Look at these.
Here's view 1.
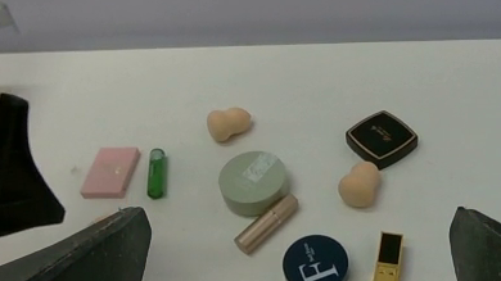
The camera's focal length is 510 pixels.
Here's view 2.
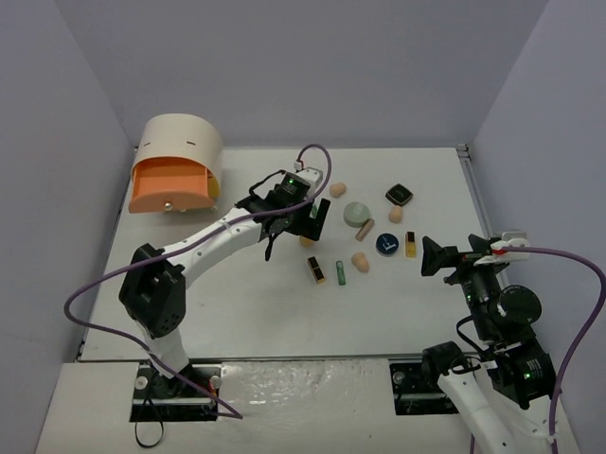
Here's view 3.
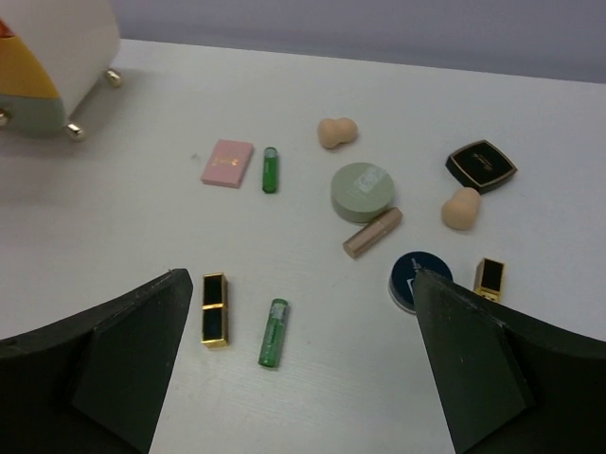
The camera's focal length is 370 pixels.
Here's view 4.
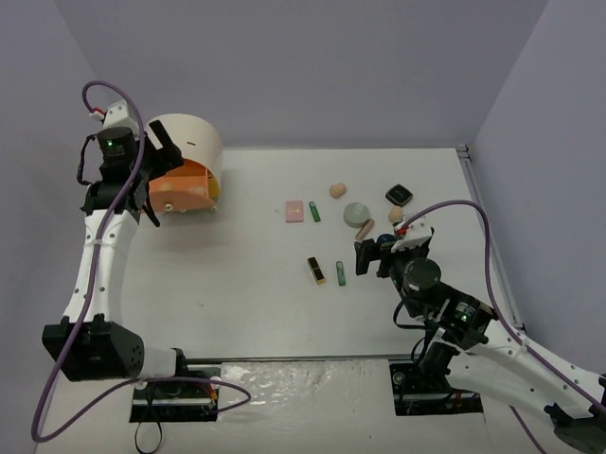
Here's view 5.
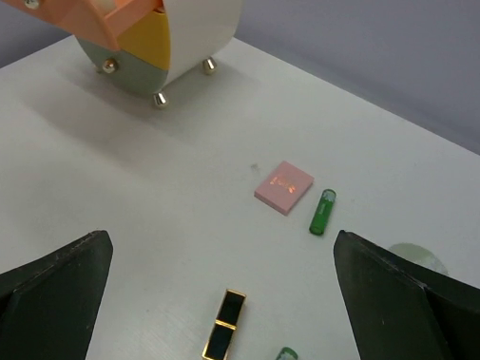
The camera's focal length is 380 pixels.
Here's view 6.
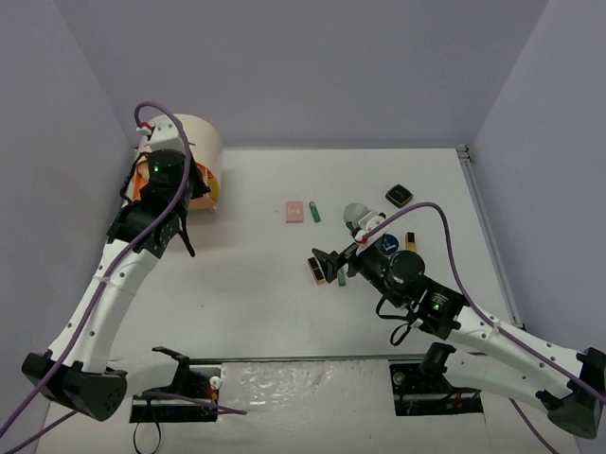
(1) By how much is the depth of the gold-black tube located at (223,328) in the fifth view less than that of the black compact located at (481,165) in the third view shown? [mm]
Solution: 94 mm
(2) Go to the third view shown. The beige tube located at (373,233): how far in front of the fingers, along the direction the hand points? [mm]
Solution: 191 mm
